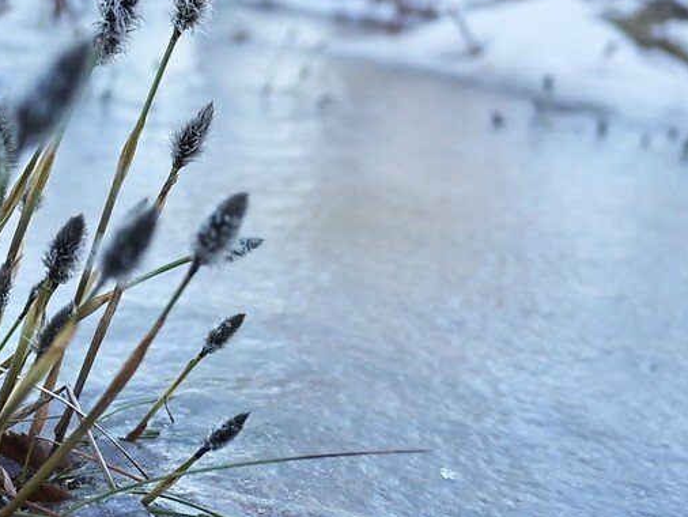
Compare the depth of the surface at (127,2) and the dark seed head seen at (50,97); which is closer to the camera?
the dark seed head seen at (50,97)

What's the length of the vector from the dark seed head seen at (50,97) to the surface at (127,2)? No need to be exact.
Somewhere around 11 centimeters.

